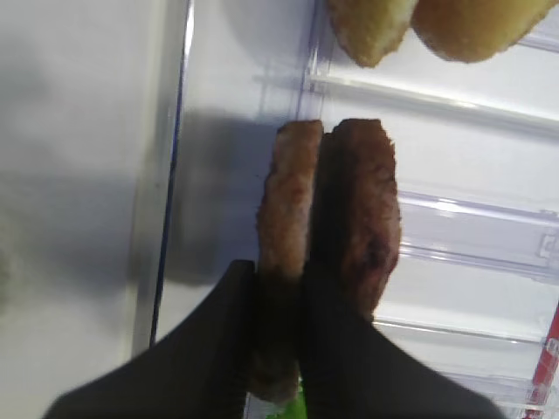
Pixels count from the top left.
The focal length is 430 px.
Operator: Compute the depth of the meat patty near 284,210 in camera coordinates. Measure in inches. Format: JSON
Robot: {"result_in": 4.3}
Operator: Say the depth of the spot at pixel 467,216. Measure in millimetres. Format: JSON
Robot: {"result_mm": 231}
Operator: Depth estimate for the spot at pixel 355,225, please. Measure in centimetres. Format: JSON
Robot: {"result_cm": 13.5}
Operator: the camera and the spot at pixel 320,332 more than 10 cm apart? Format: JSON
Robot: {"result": false}
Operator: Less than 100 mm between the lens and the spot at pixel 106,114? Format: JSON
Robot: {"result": false}
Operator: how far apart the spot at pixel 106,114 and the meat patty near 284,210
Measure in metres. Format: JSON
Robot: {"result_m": 0.135}
